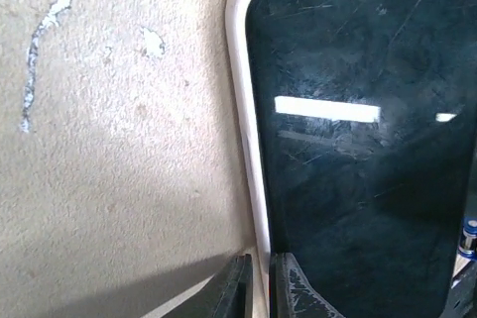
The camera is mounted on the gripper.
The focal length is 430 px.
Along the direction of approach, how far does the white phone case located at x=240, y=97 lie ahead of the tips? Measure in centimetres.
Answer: The white phone case located at x=240, y=97: 1.8cm.
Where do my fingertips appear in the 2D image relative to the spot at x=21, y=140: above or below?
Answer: The fingertips appear below the spot at x=21, y=140 in the 2D image.
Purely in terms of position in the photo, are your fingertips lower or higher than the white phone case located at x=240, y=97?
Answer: The fingertips are lower in the photo.
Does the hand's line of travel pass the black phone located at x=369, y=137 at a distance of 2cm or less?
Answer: no
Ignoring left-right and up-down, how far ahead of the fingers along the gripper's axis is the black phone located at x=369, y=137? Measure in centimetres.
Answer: 1.9cm more.
